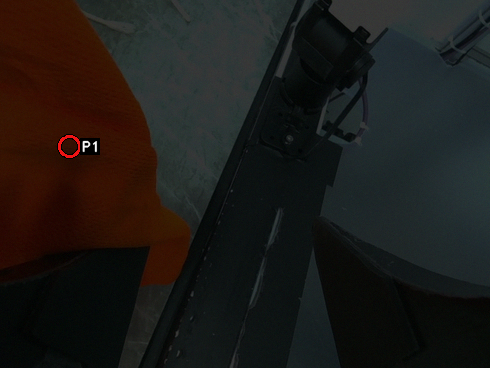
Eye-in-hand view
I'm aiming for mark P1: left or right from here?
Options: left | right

left

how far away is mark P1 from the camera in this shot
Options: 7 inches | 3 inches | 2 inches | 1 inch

3 inches

